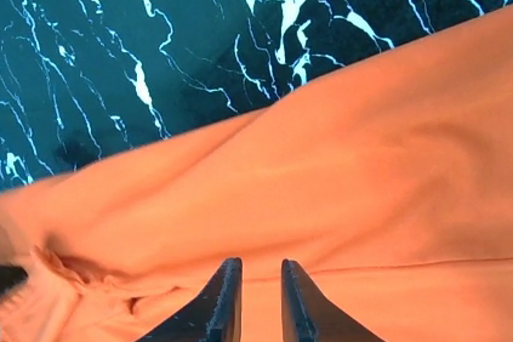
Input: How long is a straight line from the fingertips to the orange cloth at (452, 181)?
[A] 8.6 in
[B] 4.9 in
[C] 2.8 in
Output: B
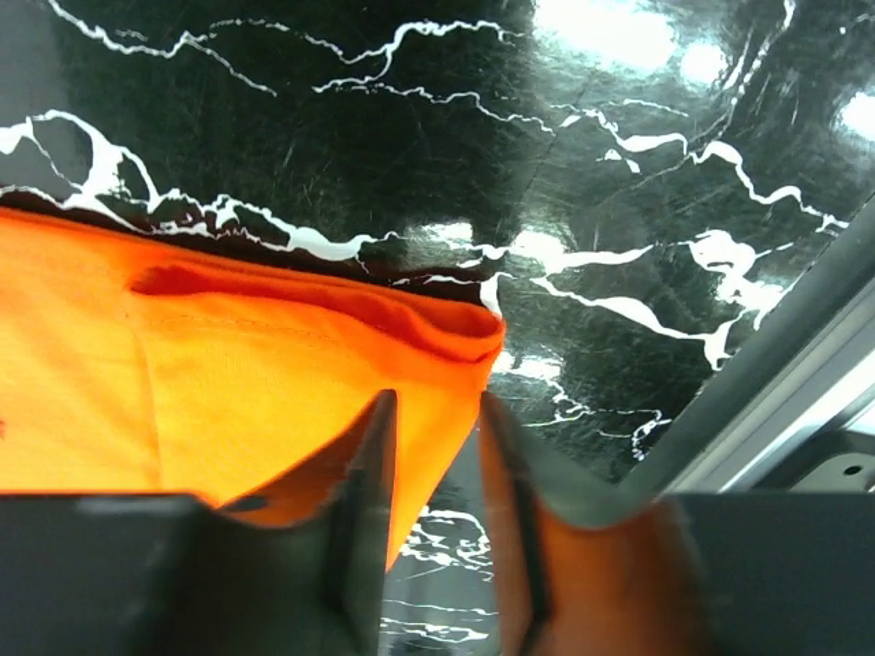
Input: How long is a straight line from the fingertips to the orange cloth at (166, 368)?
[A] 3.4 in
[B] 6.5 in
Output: A
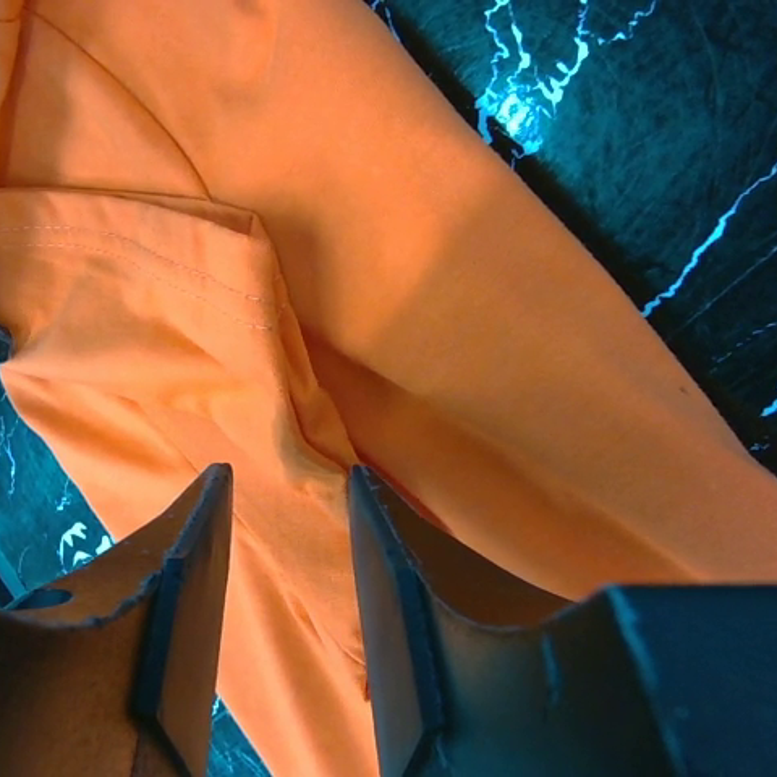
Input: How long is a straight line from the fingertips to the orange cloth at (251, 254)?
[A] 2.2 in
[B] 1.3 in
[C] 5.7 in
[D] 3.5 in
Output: A
